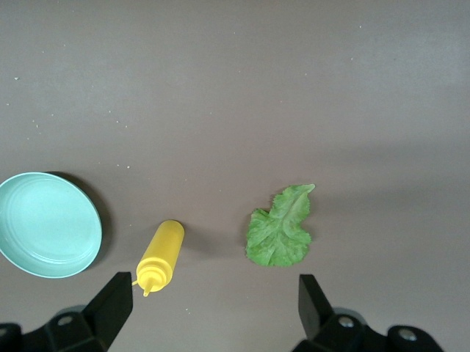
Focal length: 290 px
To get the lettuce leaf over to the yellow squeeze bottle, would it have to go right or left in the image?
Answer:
left
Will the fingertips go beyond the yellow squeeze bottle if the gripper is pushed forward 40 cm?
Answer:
yes
